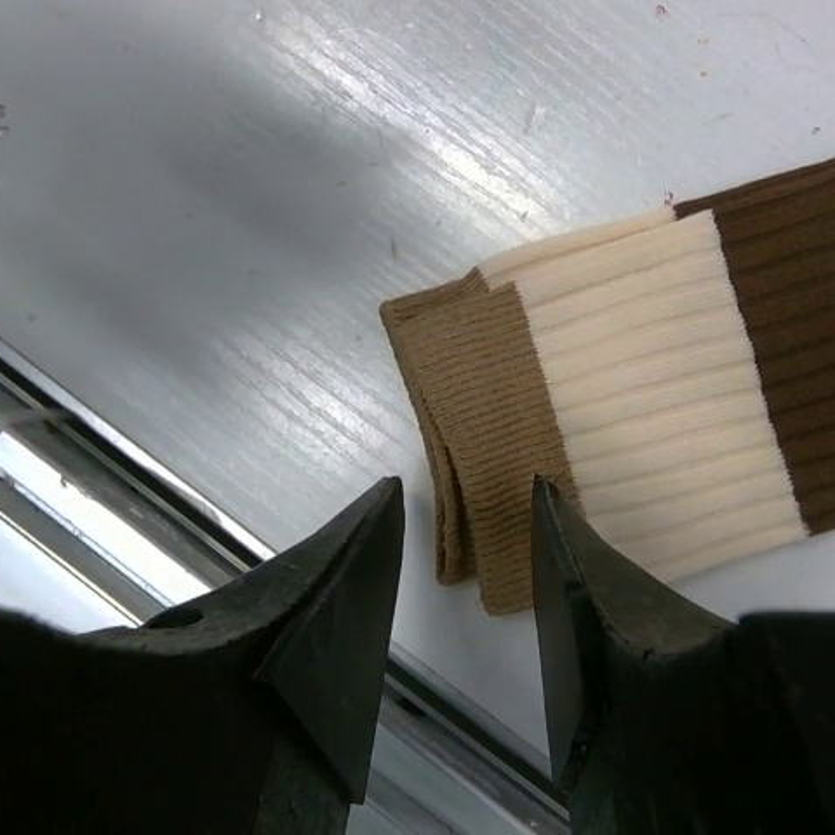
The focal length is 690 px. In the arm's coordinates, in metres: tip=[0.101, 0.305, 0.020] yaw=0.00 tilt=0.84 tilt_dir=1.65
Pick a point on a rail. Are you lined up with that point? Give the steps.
Rail: at (39, 505)
Spot straight below the gripper: (470, 492)
Offset right in the image ≈ -0.109 m
Offset up in the image ≈ -0.006 m
Image right, in the arm's axes = (cos(yaw), sin(yaw)) = (cos(0.00), sin(0.00)) = (1.000, 0.000)
Image up, in the arm's axes = (-sin(yaw), cos(yaw)) = (0.000, 1.000)
Move = offset right × image right + offset up × image up = -0.109 × (1.000, 0.000) + (-0.006) × (0.000, 1.000) = (-0.109, -0.006) m
New position = tip + move = (0.101, 0.305) + (-0.109, -0.006) = (-0.008, 0.299) m
Length of the move = √((-0.109)² + (-0.006)²) = 0.109 m
Lined up (within 0.02 m)? 0.109 ≥ 0.02, so no
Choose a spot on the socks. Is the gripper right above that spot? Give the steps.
Socks: at (667, 402)
Spot straight below the gripper: (470, 492)
Offset right in the image ≈ 0.045 m
Offset up in the image ≈ 0.021 m
Image right, in the arm's axes = (cos(yaw), sin(yaw)) = (cos(0.00), sin(0.00)) = (1.000, 0.000)
Image up, in the arm's axes = (-sin(yaw), cos(yaw)) = (0.000, 1.000)
Move = offset right × image right + offset up × image up = 0.045 × (1.000, 0.000) + 0.021 × (0.000, 1.000) = (0.045, 0.021) m
New position = tip + move = (0.101, 0.305) + (0.045, 0.021) = (0.146, 0.326) m
Length of the move = √(0.045² + 0.021²) = 0.050 m
Lined up (within 0.02 m)? 0.050 ≥ 0.02, so no
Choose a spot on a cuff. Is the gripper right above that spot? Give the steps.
Cuff: at (475, 392)
Spot straight below the gripper: (470, 492)
Offset right in the image ≈ 0.001 m
Offset up in the image ≈ 0.023 m
Image right, in the arm's axes = (cos(yaw), sin(yaw)) = (cos(0.00), sin(0.00)) = (1.000, 0.000)
Image up, in the arm's axes = (-sin(yaw), cos(yaw)) = (0.000, 1.000)
Move = offset right × image right + offset up × image up = 0.001 × (1.000, 0.000) + 0.023 × (0.000, 1.000) = (0.001, 0.023) m
New position = tip + move = (0.101, 0.305) + (0.001, 0.023) = (0.102, 0.328) m
Length of the move = √(0.001² + 0.023²) = 0.023 m
Lined up (within 0.02 m)? 0.023 ≥ 0.02, so no
